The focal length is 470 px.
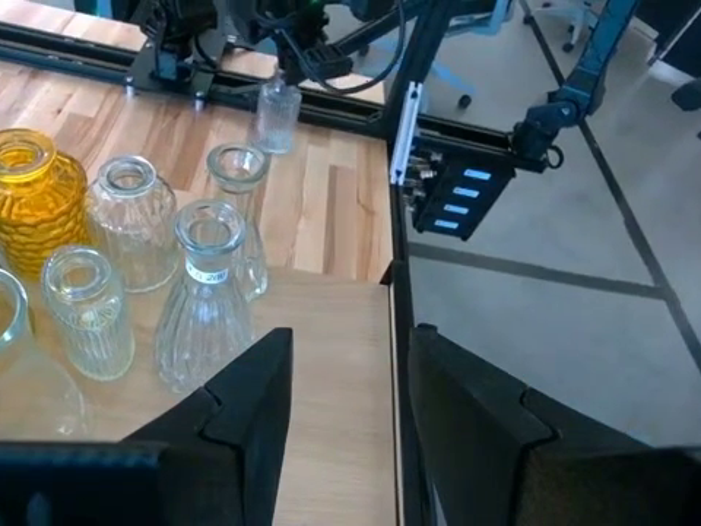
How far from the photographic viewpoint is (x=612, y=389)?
173.5 cm

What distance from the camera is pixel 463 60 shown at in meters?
3.085

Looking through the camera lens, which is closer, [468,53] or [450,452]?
[450,452]

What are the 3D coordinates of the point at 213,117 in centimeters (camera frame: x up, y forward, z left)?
(22.8, 72.7, 21.5)

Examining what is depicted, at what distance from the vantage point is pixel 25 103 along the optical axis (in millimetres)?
639

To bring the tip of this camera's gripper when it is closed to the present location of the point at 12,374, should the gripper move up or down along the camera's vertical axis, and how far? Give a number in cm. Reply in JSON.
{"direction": "down", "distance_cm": 2.8}

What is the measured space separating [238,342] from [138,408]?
0.255ft

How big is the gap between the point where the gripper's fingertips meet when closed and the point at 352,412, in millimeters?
246

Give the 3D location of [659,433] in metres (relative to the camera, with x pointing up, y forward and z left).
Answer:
(-0.578, 1.675, -1.044)

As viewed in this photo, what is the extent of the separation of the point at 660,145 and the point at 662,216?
77.7 centimetres

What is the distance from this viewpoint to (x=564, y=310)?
1914 millimetres

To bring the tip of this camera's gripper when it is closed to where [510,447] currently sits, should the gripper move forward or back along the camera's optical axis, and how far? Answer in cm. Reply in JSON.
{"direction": "back", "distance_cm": 4.5}

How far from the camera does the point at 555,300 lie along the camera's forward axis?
193.4cm

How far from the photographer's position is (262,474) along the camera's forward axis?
0.070 meters

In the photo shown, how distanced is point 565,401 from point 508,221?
2.752 feet

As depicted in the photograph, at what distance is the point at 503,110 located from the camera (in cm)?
279.6

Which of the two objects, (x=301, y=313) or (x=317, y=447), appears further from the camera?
(x=301, y=313)

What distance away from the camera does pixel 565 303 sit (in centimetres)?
194.1

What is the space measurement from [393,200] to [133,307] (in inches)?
17.92

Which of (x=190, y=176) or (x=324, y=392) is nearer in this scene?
(x=324, y=392)

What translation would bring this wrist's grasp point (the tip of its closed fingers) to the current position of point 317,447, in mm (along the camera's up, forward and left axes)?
(-105, 207, 24)

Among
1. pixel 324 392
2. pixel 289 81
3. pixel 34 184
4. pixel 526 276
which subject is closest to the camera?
pixel 34 184

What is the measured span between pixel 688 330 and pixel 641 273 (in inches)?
11.58

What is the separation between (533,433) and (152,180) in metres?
0.292

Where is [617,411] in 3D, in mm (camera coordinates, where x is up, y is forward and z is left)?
(-508, 1680, -908)

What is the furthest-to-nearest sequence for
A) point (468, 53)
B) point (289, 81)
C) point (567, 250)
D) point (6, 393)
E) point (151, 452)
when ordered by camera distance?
point (468, 53) → point (567, 250) → point (289, 81) → point (6, 393) → point (151, 452)

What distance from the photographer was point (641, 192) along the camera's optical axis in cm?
264.7
